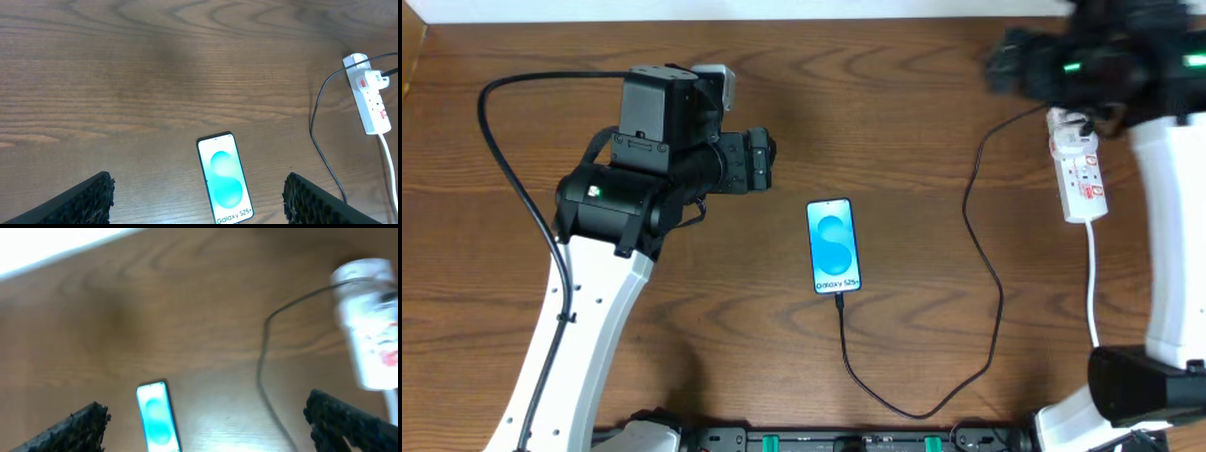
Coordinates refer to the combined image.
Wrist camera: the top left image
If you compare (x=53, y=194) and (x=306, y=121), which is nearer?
(x=53, y=194)

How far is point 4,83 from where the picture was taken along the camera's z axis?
12.56 inches

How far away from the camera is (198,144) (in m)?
0.375

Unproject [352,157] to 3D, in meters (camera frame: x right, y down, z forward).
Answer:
(0.355, 0.105, 0.465)

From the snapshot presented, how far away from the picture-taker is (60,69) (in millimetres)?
346

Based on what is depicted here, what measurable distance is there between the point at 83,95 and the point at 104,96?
0.111 feet

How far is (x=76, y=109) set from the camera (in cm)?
33.8

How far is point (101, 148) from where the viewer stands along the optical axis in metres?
0.335

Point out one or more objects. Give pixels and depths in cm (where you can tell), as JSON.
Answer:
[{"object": "phone", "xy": [225, 177], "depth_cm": 37.0}, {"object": "socket", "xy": [368, 102], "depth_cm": 48.4}, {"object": "cable", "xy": [312, 133]}]

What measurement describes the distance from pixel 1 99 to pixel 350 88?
728 mm

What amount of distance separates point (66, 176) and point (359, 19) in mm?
820

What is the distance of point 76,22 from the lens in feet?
1.219

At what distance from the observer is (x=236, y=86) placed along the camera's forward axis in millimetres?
428

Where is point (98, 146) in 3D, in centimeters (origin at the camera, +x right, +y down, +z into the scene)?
(-16.9, 5.6, 33.4)

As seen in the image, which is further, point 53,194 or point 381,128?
point 381,128

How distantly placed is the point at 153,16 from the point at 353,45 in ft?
1.775

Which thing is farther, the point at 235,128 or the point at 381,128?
the point at 381,128

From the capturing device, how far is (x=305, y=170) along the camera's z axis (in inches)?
16.73
